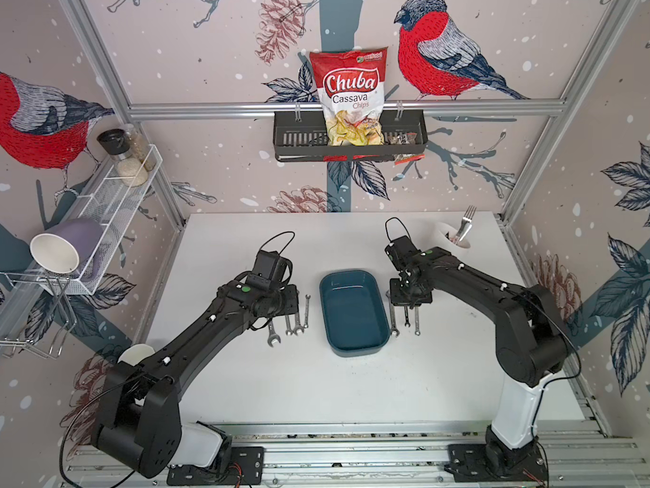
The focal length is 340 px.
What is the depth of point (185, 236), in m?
1.229
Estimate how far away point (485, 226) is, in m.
1.219
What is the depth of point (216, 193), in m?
1.214
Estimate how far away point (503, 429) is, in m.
0.636
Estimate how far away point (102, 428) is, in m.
0.438
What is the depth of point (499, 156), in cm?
111.7
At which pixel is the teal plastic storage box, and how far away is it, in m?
(353, 304), 1.003 m
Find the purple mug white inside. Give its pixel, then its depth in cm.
(81, 243), 61.7 cm
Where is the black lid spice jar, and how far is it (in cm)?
(132, 173), 84.5 cm
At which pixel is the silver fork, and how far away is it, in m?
(467, 220), 1.052 m
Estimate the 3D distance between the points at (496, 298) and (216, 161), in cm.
91.6
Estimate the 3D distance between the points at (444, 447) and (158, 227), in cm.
104.9
